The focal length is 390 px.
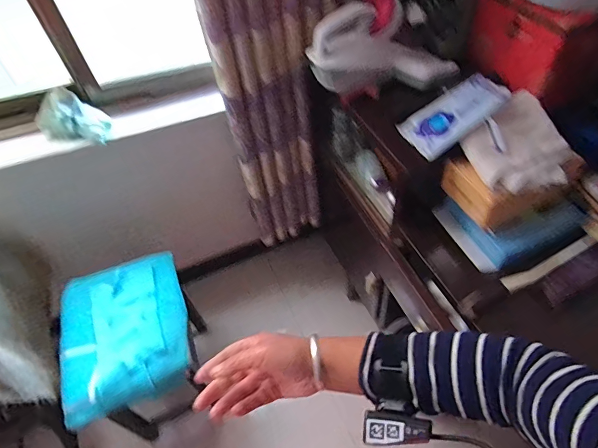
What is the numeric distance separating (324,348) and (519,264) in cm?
55.3

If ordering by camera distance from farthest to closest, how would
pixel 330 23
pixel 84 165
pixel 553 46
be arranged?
pixel 84 165 → pixel 330 23 → pixel 553 46

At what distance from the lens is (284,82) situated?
1.061 metres

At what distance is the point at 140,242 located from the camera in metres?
1.538

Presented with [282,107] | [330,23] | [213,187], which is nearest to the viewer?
[330,23]

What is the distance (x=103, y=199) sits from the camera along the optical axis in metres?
1.448

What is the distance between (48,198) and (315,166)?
83.1 cm

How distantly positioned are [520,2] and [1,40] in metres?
1.797

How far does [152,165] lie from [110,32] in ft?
2.001

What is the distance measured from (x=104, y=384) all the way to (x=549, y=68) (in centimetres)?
122.6

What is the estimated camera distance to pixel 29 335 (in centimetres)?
123.4

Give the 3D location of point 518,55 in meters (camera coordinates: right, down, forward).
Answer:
(0.472, -0.362, 0.772)

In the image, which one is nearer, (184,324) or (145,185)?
(184,324)

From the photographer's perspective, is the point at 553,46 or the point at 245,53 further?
the point at 245,53

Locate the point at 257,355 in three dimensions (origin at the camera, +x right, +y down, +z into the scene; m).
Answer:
(-0.042, 0.143, 0.443)

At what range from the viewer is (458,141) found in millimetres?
734

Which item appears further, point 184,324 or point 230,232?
point 230,232

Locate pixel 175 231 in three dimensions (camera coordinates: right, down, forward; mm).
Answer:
(-457, 26, 1580)

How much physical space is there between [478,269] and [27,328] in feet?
4.040

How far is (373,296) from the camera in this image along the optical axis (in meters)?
1.191

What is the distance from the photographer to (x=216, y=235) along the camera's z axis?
63.83 inches

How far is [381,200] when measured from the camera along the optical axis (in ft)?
3.385

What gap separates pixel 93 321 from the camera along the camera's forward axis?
45.35 inches
